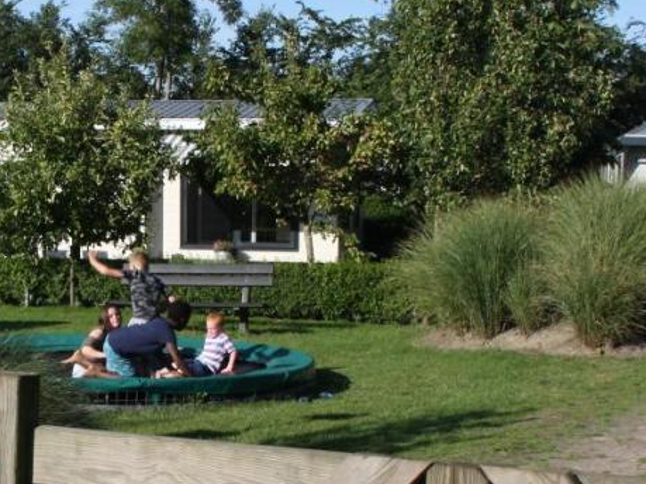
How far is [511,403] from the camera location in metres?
13.6

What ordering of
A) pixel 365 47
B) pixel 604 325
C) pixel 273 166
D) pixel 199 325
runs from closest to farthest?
pixel 604 325 < pixel 199 325 < pixel 273 166 < pixel 365 47

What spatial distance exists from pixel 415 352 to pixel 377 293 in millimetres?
4650

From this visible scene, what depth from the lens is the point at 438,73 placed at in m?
28.0

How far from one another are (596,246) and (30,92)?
12868 mm

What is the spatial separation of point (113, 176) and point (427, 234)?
618cm

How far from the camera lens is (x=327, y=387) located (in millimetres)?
14886

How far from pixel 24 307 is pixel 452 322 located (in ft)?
29.6

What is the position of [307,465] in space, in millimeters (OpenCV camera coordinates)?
(-33, 491, 3271)

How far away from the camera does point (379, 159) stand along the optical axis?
90.8 feet

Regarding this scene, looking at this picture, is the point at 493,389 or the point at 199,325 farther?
the point at 199,325

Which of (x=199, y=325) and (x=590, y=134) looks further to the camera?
(x=590, y=134)

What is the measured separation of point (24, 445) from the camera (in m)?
3.54

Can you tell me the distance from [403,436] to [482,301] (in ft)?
24.6

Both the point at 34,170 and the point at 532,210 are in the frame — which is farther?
the point at 34,170

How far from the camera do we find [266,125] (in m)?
26.8

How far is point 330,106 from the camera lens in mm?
31139

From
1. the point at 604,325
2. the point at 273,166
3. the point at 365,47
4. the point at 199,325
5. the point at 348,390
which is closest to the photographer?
the point at 348,390

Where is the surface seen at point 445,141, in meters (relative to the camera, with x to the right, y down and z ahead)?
(2.15, -1.78, 27.23)

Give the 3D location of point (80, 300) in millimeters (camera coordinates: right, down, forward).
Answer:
(-4210, 1007, 25621)

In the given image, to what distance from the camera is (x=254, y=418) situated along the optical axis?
12.3 m

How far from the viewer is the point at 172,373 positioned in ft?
45.9

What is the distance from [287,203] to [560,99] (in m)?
5.21
